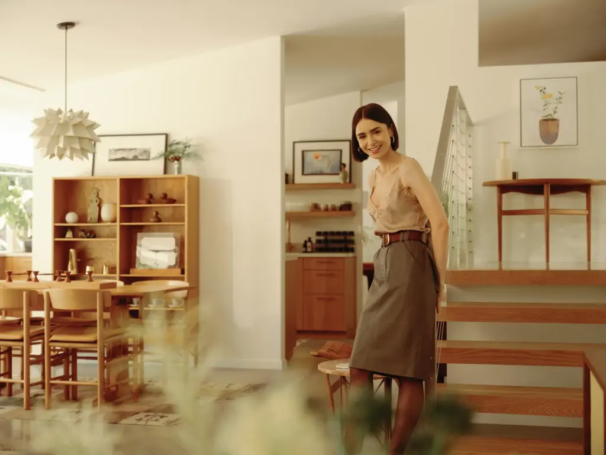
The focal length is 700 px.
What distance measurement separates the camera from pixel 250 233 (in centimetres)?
659

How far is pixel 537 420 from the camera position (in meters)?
4.06

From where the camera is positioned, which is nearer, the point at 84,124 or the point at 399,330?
the point at 399,330

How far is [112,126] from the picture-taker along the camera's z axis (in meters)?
6.95

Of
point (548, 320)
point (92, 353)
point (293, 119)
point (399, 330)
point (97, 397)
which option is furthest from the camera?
point (293, 119)

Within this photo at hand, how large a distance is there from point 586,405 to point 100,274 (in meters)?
5.59

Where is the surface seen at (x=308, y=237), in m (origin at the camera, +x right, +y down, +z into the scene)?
(0.08, 0.14, 9.38)

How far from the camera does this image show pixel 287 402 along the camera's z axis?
41 centimetres

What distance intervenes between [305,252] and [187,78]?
322 cm

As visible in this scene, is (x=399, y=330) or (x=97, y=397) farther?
(x=97, y=397)

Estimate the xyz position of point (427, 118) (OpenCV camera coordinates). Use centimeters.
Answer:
(110, -96, 613)

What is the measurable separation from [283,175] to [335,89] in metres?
2.89

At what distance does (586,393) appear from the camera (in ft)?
7.25

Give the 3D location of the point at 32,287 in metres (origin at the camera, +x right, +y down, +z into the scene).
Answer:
(-2.06, 0.45, 5.29)

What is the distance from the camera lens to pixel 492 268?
14.2ft

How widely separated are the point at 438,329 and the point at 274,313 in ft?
8.96

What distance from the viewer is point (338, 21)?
6293 millimetres

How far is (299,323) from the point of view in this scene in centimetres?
895

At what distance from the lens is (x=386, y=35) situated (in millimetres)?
6875

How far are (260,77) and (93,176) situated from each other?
1905 mm

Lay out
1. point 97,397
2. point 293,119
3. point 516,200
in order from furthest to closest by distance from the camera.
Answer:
point 293,119 > point 516,200 > point 97,397

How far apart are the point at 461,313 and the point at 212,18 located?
135 inches

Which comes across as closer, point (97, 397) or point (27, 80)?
point (97, 397)
